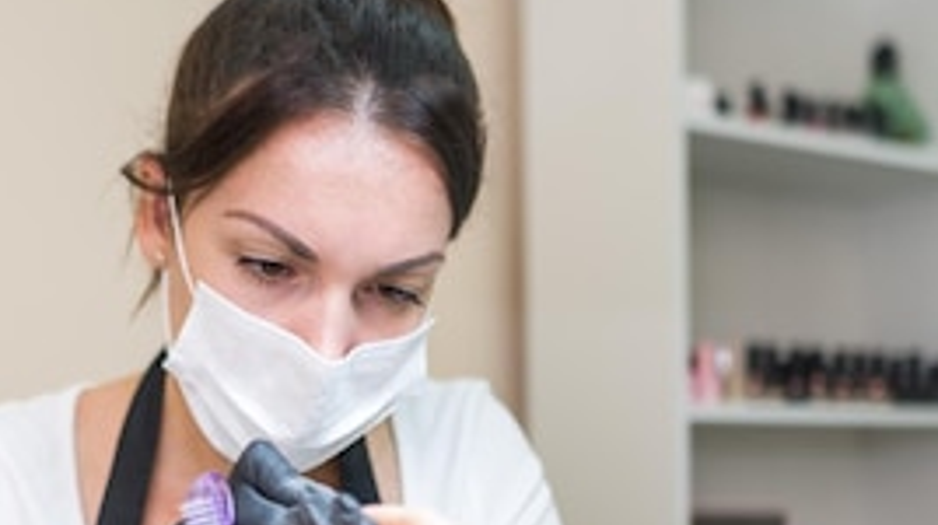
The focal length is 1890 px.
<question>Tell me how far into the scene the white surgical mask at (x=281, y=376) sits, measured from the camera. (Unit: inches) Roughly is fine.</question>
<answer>37 in</answer>
